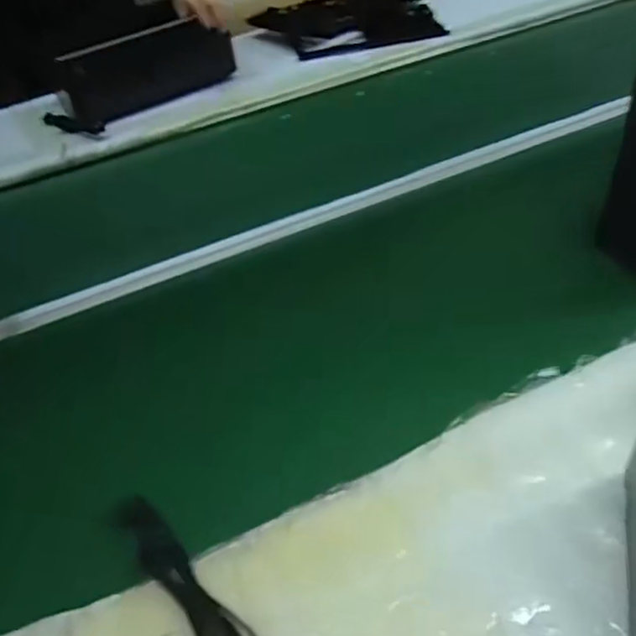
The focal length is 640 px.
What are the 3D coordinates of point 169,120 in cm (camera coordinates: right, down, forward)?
(-28.4, -37.9, 122.2)

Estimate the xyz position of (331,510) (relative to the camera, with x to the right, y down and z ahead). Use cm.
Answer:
(1.2, 17.0, 56.1)

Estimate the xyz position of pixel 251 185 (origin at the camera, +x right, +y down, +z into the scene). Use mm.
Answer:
(-130, -260, 1243)

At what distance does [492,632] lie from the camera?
475 mm

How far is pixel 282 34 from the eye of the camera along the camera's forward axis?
1.481 meters

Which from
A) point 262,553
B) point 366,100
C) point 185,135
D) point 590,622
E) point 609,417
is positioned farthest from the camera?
point 366,100

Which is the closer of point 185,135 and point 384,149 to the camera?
point 185,135

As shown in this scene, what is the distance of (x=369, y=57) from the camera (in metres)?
1.425

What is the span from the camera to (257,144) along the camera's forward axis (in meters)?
1.227

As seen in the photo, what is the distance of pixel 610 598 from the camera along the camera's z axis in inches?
19.12

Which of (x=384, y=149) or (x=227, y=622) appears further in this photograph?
(x=384, y=149)

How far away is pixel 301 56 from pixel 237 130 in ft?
1.158

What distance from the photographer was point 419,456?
58.3 centimetres

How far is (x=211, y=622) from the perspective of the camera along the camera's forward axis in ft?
1.627

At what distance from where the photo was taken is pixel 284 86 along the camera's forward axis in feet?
4.287

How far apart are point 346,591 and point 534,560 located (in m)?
0.154

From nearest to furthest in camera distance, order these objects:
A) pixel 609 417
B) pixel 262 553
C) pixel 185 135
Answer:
pixel 262 553, pixel 609 417, pixel 185 135

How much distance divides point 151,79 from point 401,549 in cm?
106.3

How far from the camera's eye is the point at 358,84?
49.84 inches

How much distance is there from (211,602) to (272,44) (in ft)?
4.164

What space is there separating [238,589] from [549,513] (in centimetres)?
26.8

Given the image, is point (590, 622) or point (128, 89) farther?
point (128, 89)

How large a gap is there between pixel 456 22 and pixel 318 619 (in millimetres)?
1369
